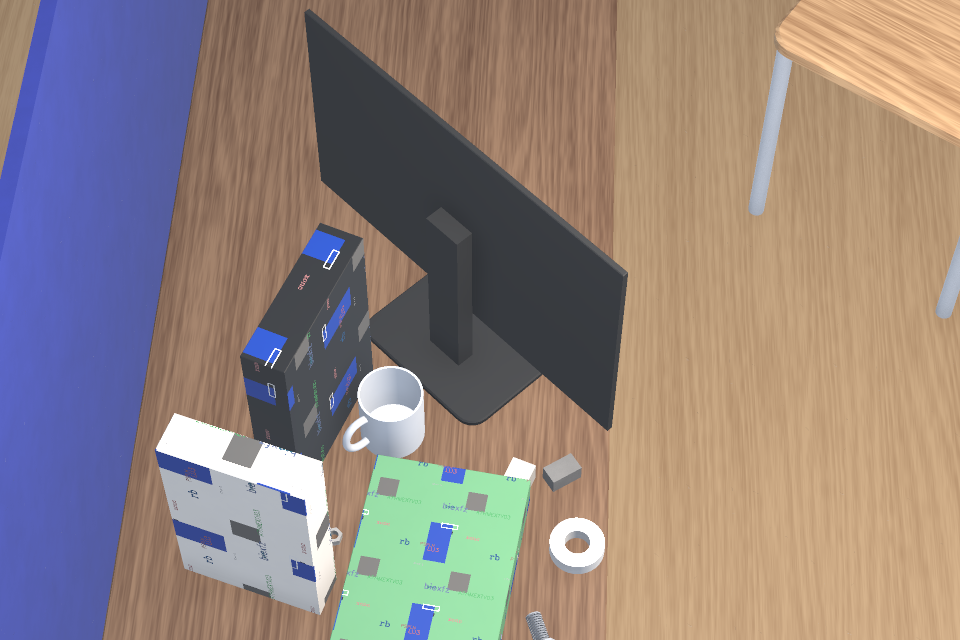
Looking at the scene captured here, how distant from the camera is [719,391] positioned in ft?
11.533

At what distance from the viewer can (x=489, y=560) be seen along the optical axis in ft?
8.283

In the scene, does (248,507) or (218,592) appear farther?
(218,592)

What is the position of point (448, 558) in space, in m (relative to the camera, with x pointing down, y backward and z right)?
(0.289, -2.526, -0.038)

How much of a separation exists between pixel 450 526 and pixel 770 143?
4.142 feet

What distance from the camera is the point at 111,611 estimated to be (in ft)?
8.353

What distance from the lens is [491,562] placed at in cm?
252.3

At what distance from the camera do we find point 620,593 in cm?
330.4

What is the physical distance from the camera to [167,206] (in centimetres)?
324.6

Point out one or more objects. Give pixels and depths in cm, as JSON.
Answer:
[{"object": "box", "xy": [248, 512], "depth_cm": 238.1}]

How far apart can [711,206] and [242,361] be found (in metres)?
1.516

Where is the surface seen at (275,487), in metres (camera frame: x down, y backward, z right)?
(0.186, -2.310, -0.227)

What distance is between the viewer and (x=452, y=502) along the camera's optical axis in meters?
2.569

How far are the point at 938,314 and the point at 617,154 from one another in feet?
2.125

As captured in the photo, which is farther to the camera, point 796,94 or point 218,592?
point 796,94

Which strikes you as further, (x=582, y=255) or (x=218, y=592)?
(x=218, y=592)

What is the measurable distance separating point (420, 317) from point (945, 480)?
3.589 ft

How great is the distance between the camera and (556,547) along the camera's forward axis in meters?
2.575
